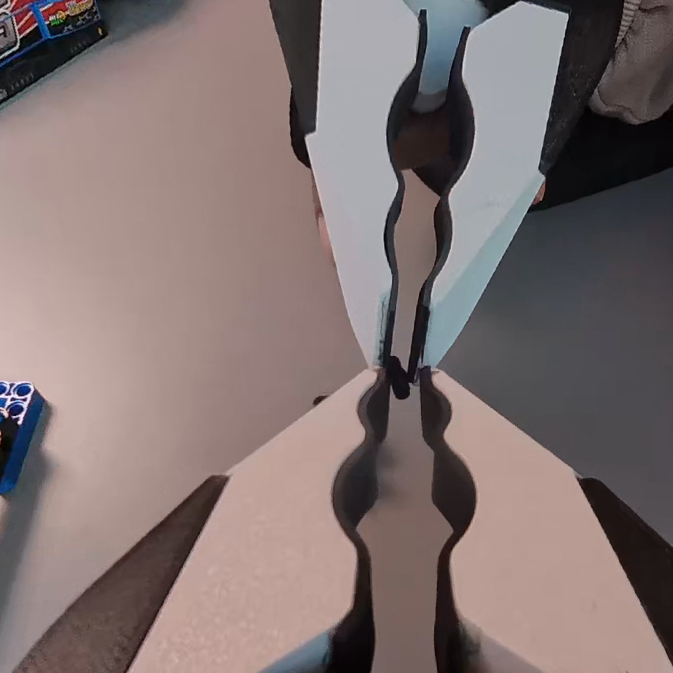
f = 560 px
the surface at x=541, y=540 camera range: 0.08 metres
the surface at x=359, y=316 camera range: 0.15 metres
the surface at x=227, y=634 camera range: 0.07 metres
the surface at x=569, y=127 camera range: 0.15 metres
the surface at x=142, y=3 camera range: 0.40 metres
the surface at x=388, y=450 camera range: 0.20 metres
